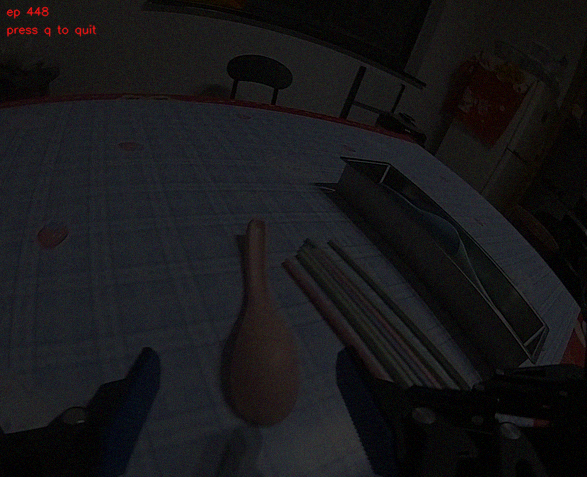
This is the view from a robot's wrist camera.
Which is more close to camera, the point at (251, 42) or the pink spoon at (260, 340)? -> The pink spoon at (260, 340).
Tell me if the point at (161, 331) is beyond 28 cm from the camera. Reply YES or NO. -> NO.
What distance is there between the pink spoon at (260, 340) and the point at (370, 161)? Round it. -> Approx. 29 cm.
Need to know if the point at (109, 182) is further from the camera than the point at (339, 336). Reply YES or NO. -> YES.
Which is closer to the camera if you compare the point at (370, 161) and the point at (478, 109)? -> The point at (370, 161).
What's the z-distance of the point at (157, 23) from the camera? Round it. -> Approx. 90 cm.
